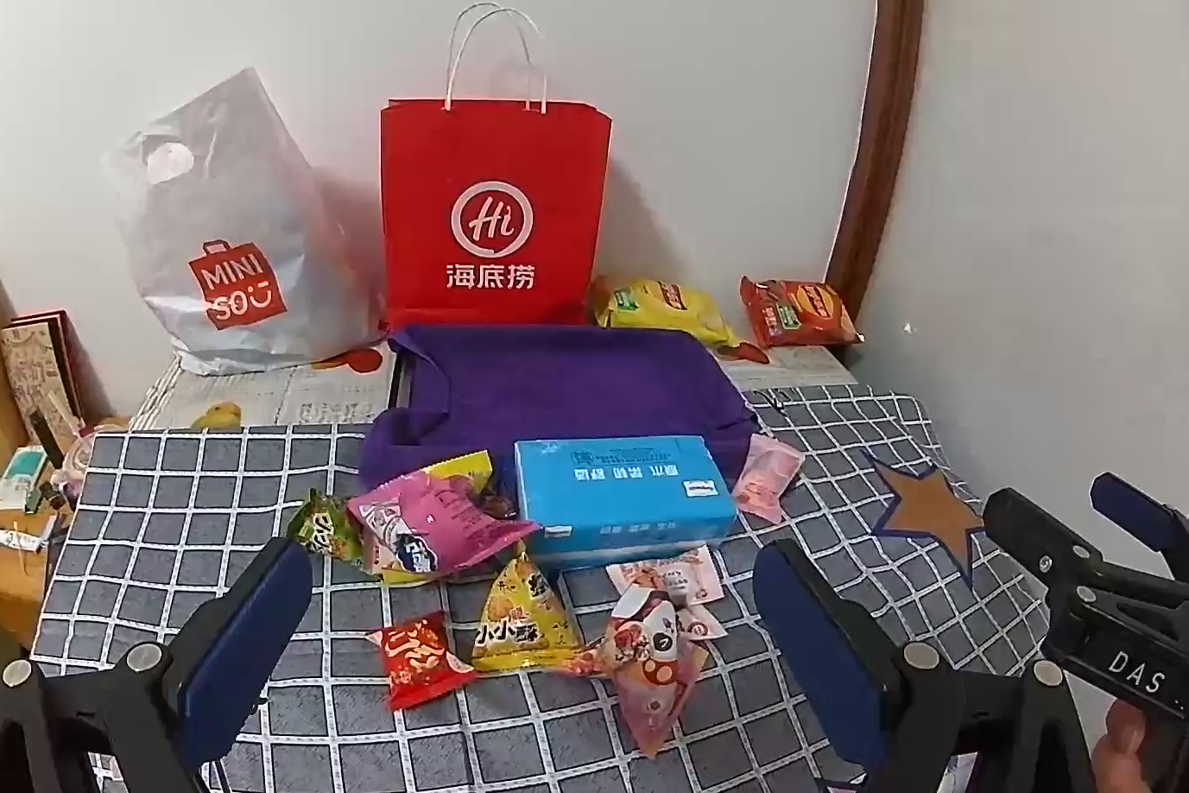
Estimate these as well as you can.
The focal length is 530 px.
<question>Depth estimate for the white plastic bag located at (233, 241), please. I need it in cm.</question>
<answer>44.0 cm.</answer>
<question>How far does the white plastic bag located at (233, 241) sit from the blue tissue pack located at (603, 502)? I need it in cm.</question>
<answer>Roughly 41.1 cm.</answer>
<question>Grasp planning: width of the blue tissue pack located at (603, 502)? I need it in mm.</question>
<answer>My estimate is 93 mm.</answer>
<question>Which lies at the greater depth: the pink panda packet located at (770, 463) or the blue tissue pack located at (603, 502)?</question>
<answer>The pink panda packet is further.</answer>
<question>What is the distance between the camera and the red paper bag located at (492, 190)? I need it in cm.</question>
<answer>The depth is 51.1 cm.</answer>
